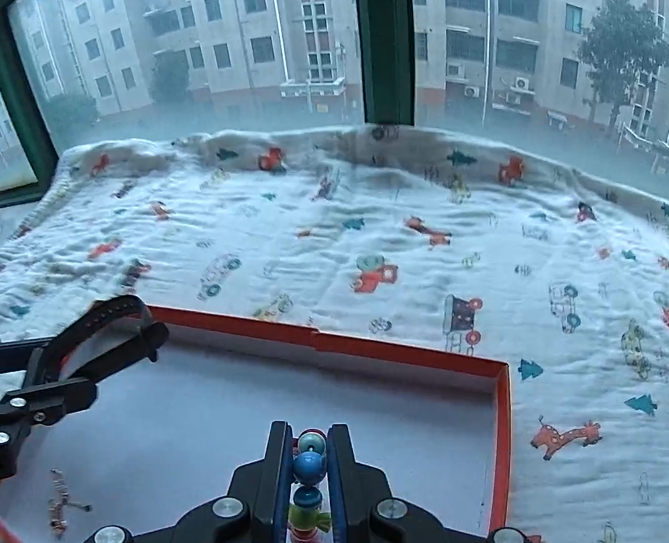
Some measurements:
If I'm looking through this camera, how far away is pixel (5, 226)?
53.4 cm
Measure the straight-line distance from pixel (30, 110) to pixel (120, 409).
61.0 cm
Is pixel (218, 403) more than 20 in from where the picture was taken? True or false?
false
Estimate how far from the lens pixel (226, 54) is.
41.4 cm
